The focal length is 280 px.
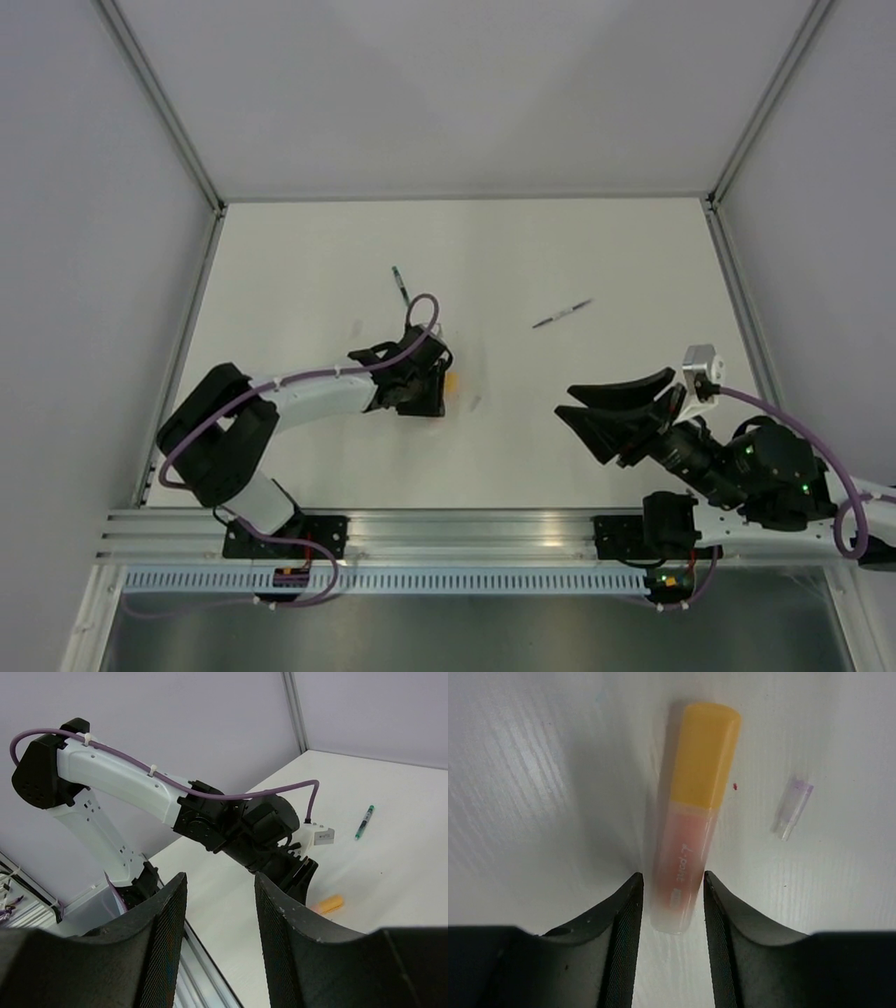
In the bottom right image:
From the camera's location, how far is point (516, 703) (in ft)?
0.346

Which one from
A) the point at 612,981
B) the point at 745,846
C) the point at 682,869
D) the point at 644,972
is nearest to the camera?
the point at 612,981

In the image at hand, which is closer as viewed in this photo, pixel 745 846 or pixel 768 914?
pixel 745 846

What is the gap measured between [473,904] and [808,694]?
190 mm

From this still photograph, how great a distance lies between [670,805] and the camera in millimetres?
130

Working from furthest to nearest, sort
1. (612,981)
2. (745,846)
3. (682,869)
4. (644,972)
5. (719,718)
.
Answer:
(644,972), (745,846), (682,869), (719,718), (612,981)

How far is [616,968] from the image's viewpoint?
0.080 m

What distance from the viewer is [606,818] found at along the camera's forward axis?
133 millimetres

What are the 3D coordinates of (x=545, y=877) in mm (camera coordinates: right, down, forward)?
(-63, 18, 138)

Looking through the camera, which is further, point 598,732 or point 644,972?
point 644,972

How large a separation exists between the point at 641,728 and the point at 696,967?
6.29 inches

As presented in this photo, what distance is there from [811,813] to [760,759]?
0.050 m

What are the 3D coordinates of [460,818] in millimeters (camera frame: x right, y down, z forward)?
(-89, -9, 118)

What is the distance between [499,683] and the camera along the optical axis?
102 mm

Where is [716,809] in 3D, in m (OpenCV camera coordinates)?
(0.020, -0.014, 0.127)

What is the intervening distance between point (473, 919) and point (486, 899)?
14 millimetres

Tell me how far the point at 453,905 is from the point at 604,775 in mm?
96

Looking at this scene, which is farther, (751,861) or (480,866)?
(751,861)

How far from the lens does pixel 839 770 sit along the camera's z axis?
0.503ft

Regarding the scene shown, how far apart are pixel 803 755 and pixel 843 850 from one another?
7.7 cm

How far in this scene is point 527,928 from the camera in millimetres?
149

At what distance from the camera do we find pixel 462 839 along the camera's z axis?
0.122 metres

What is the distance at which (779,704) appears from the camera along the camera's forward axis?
130mm
